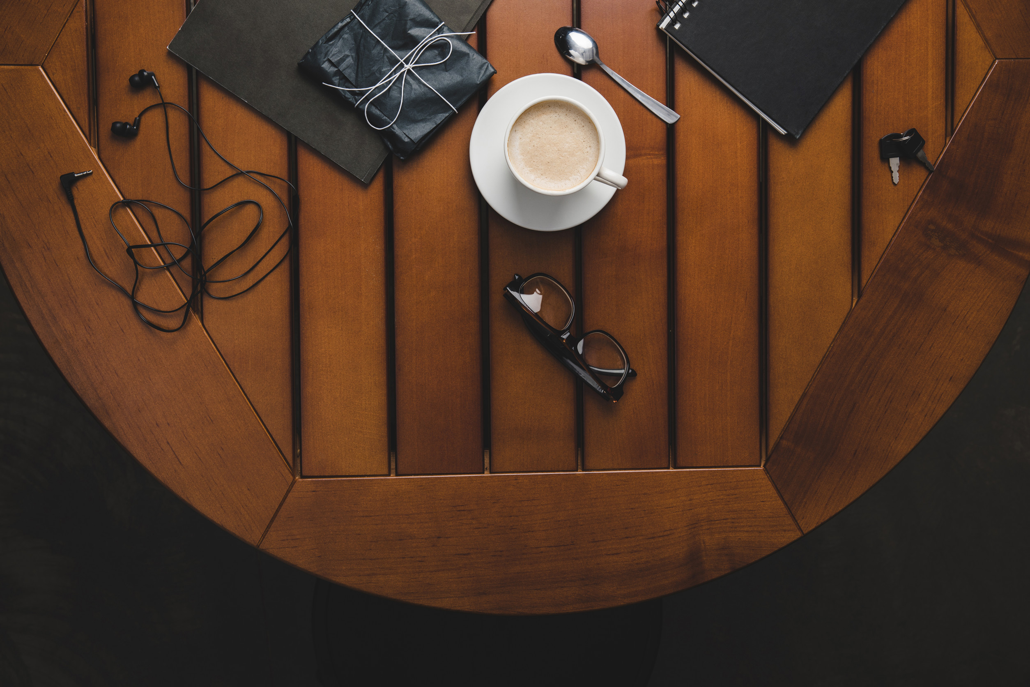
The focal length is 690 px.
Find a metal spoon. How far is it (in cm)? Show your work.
Location: (588, 54)
Edges: (555, 31), (674, 121)
Span in the image = √((674 − 555)² + (121 − 31)²) = 149 px
Real span ≈ 14.0 cm
Depth = focal length × real span / span in the image = 690 × 14.0 / 149 = 64.8 cm
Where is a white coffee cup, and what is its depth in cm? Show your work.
Location: (597, 167)
Edges: (511, 120), (624, 187)
Span in the image = √((624 − 511)² + (187 − 120)²) = 131 px
Real span ≈ 11.5 cm
Depth = focal length × real span / span in the image = 690 × 11.5 / 131 = 60.6 cm
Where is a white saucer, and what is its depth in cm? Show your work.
Location: (502, 175)
Edges: (539, 74), (543, 231)
Span in the image = √((543 − 539)² + (231 − 74)²) = 157 px
Real span ≈ 14.5 cm
Depth = focal length × real span / span in the image = 690 × 14.5 / 157 = 63.7 cm
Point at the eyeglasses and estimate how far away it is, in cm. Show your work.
Location: (556, 333)
Edges: (514, 278), (622, 389)
Span in the image = √((622 − 514)² + (389 − 278)²) = 155 px
Real span ≈ 14.6 cm
Depth = focal length × real span / span in the image = 690 × 14.6 / 155 = 65.0 cm
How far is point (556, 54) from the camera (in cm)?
65.1
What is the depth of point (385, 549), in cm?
63.0
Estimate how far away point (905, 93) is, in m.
0.65
